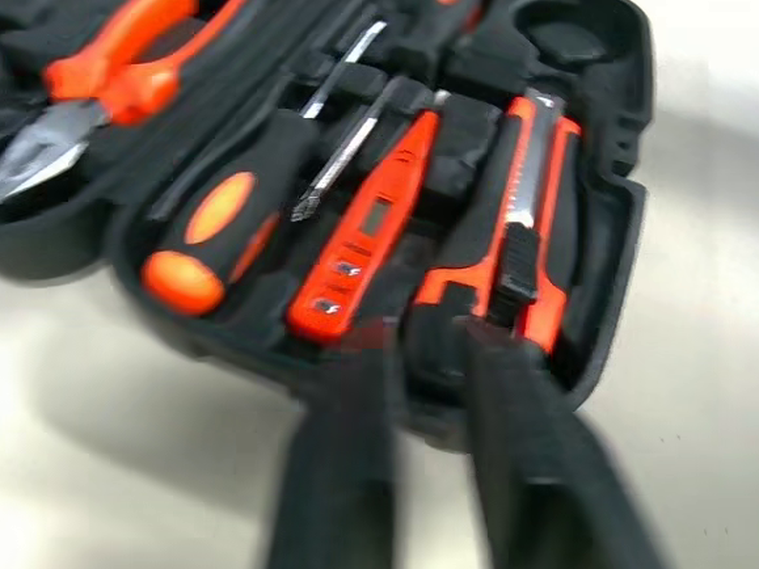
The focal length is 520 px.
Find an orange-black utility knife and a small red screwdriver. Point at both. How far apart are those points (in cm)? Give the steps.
Orange-black utility knife: pixel (527, 215), depth ~ 15.1 cm
Small red screwdriver: pixel (363, 228), depth ~ 15.1 cm
Difference in the image plane ~ 4.8 cm
Depth difference = 15.1 - 15.1 = 0.0 cm
Distance = sqrt(difference in the image plane**2 + depth difference**2) = sqrt(4.8**2 + 0.0**2) = 4.8 cm
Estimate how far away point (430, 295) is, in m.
0.128
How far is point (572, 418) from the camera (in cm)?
7.0
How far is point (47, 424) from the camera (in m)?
0.120
